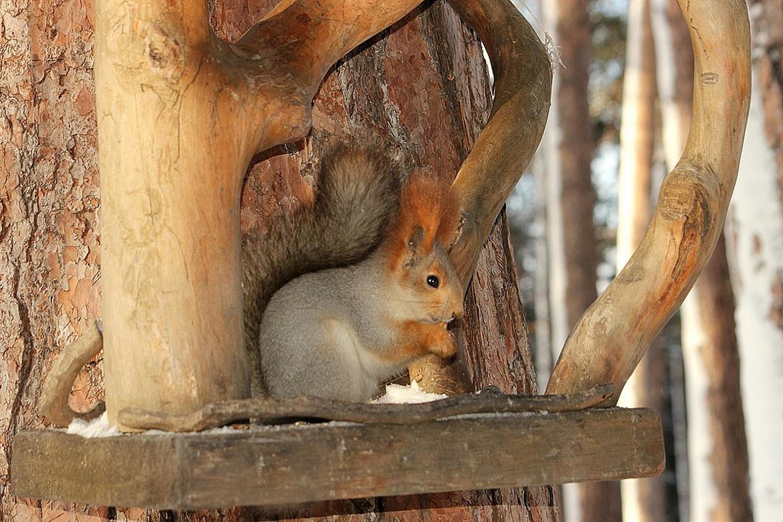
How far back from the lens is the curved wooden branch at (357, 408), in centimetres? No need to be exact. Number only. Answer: 95
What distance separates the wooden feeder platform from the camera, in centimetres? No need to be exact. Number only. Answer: 94
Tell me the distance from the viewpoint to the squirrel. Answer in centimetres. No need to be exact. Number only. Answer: 117
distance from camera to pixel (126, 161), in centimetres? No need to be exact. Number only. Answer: 101
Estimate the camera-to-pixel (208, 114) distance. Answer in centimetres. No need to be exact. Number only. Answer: 102
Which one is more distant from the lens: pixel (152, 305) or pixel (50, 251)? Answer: pixel (50, 251)
